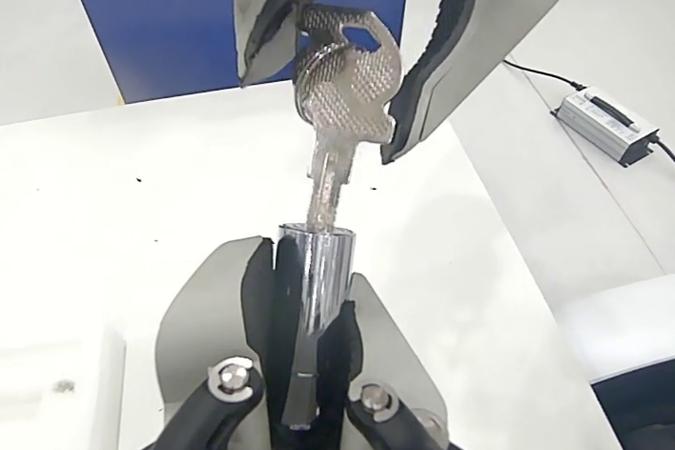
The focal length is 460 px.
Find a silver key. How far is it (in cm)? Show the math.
Location: (346, 84)
Opposite edges: (303, 117), (391, 117)
Apparent span = 391 − 303 = 88 px
Physical span ≈ 2.0 cm
Distance from the camera = focal length × physical span / apparent span = 460 × 2.0 / 88 = 10.5 cm
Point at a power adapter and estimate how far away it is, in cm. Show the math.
Location: (609, 126)
Opposite edges: (568, 95), (649, 154)
Apparent span = √((649 − 568)² + (154 − 95)²) = 100 px
Physical span ≈ 28.9 cm
Distance from the camera = focal length × physical span / apparent span = 460 × 28.9 / 100 = 132.9 cm
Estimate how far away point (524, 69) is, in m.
1.569
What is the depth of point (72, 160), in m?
0.524
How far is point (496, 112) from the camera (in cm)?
145.1
